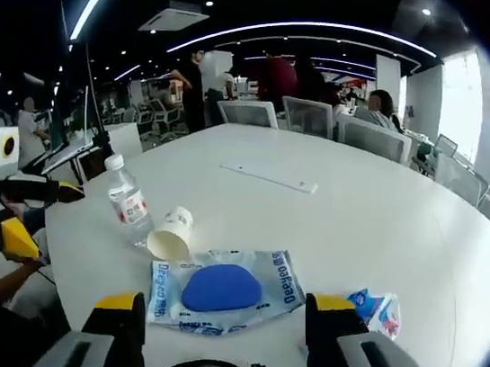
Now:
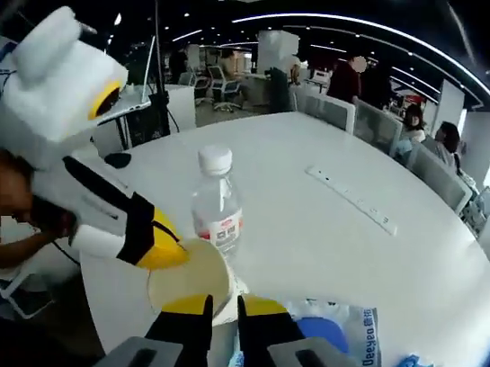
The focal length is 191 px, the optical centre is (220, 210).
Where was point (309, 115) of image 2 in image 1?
[238, 123]
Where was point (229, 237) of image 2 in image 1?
[137, 213]
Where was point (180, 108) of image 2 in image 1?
[126, 145]
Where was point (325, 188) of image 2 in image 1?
[237, 175]
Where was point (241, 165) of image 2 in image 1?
[166, 175]
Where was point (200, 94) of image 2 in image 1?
[147, 129]
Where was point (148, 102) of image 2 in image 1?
[90, 143]
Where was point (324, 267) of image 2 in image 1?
[231, 230]
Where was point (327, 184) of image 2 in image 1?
[241, 171]
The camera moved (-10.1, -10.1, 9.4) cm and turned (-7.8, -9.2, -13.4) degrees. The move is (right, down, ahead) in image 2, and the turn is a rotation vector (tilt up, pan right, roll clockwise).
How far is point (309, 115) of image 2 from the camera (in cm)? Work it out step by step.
In image 1: (238, 123)
Lens distortion: too large to triangulate
Depth by eye ≈ 100.8 cm
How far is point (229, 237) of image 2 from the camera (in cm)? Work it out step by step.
In image 1: (137, 213)
Lens distortion: too large to triangulate
Depth by eye ≈ 23.4 cm
